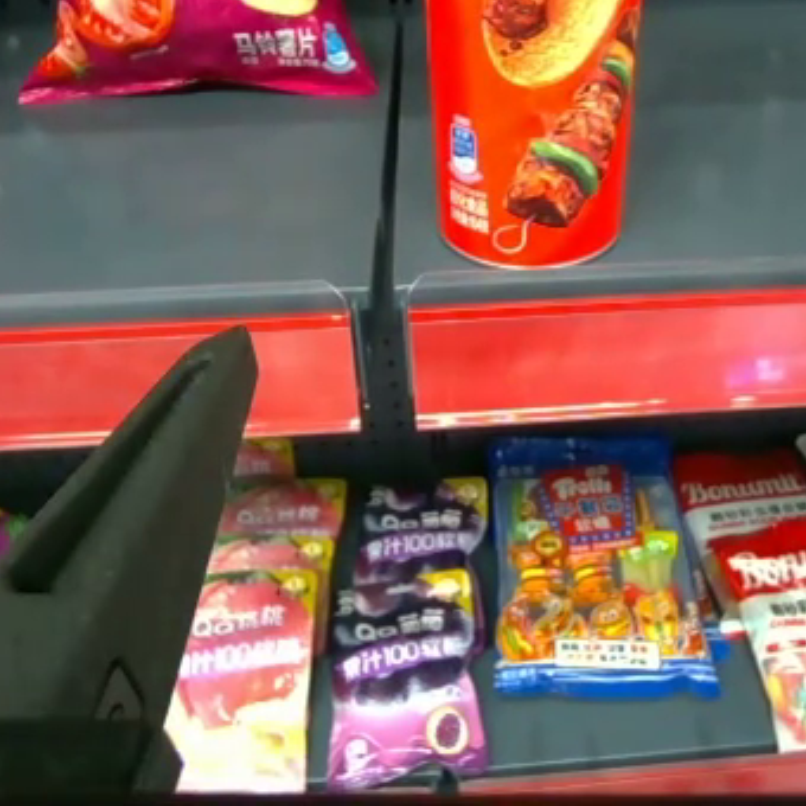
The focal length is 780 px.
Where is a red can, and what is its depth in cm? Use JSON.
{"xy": [527, 96], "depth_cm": 21.9}
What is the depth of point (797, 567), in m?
0.61
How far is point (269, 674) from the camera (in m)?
0.56
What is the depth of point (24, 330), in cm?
24.7
